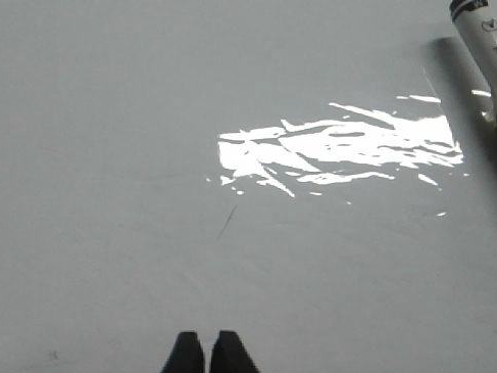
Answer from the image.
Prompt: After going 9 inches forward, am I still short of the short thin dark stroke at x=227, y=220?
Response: no

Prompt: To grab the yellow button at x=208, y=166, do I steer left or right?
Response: can't see any yellow button

